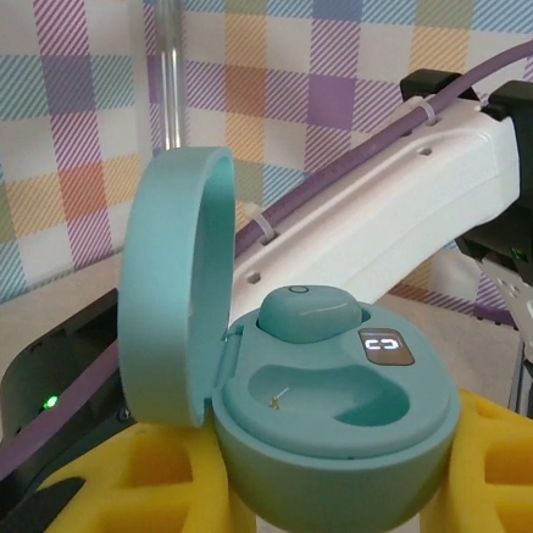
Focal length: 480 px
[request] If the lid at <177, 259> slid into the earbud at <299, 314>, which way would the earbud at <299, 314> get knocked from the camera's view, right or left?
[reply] right
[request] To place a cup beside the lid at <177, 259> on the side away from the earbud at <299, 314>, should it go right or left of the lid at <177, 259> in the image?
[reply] left
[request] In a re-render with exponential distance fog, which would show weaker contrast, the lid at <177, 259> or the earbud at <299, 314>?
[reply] the earbud
